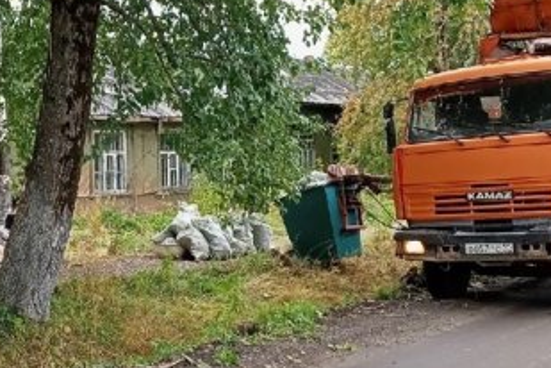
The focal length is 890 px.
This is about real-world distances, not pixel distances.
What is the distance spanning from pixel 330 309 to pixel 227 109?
3.49 metres

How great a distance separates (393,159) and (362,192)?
1775 mm

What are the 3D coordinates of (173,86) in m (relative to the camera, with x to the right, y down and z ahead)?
(-0.94, -0.90, 8.15)

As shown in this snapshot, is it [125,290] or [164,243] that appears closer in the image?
[125,290]

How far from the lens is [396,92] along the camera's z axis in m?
18.8

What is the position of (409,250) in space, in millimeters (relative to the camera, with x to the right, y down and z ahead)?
(1509, 757, 10328)

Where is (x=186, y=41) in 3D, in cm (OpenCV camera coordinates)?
(-82, -130, 809)

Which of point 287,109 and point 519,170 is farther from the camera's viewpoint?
point 519,170

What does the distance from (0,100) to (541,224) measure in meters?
6.27

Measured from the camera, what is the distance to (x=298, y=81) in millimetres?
9726

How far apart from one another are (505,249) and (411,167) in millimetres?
1431

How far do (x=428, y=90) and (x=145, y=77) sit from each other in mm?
3554

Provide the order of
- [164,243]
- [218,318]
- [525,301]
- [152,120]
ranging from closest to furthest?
[218,318] → [525,301] → [164,243] → [152,120]

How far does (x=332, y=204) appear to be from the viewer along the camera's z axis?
39.5ft

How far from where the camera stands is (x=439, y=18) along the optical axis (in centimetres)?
1351

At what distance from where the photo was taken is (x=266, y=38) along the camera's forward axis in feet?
25.9

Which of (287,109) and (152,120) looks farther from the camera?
(152,120)

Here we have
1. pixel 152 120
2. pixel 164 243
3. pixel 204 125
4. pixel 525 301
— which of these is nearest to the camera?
pixel 204 125

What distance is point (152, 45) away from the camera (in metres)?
8.60

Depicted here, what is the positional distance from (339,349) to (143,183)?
54.1ft

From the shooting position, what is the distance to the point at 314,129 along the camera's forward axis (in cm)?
839

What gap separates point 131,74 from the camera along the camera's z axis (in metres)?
9.14

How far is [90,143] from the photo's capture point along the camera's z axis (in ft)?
32.2
